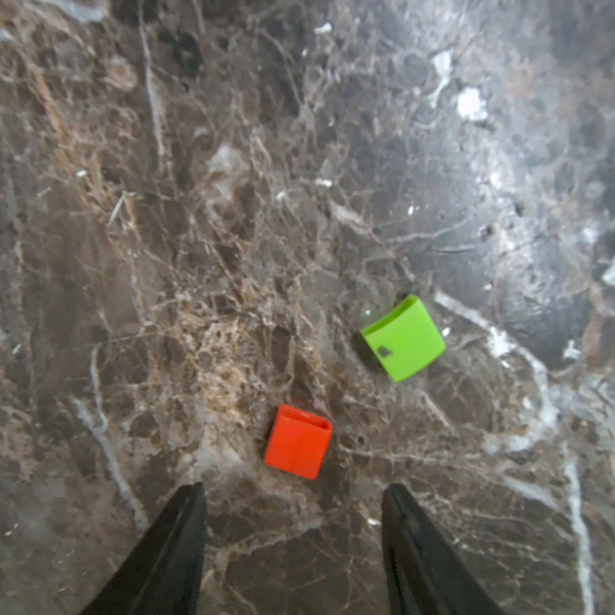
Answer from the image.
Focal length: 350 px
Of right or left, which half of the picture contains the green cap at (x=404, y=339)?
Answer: right
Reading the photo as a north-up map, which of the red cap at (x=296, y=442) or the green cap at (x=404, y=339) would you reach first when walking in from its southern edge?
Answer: the red cap
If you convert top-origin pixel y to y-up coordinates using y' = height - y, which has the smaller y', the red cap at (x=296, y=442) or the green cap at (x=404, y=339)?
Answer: the red cap
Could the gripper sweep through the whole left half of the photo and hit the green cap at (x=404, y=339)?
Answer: no
